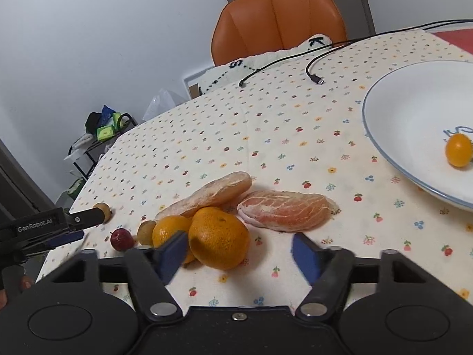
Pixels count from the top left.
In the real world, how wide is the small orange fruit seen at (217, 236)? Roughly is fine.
43 mm
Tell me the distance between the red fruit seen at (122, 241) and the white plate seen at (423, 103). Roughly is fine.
331 mm
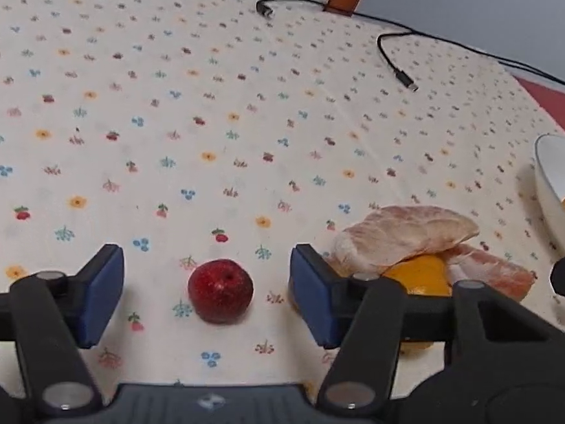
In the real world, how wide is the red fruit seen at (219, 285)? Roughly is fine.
25 mm
